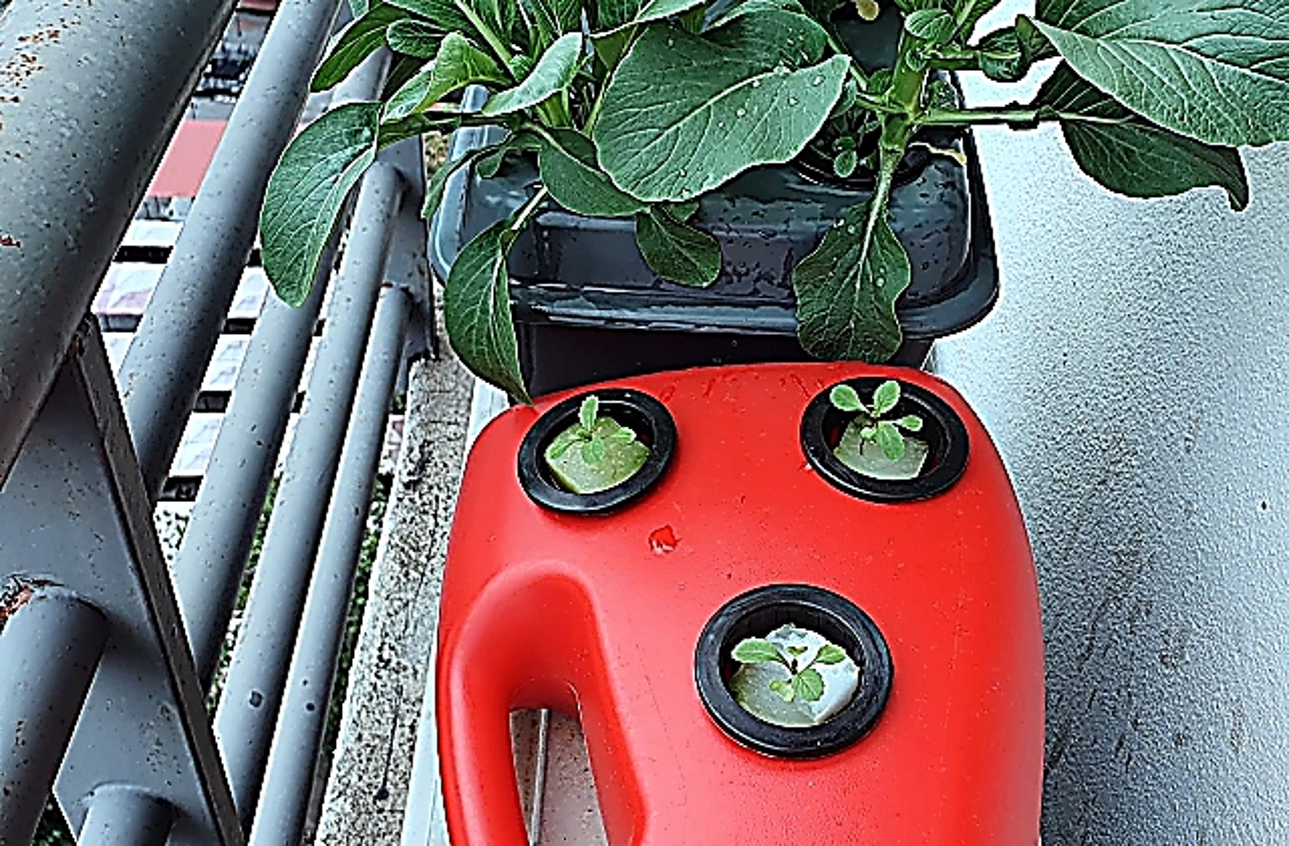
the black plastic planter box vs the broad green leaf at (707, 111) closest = The broad green leaf.
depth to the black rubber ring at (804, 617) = 0.72m.
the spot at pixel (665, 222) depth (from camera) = 0.77m.
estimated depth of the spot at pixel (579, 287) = 0.80m.
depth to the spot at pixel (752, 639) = 0.71m.
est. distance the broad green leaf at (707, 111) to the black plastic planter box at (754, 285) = 0.13m.
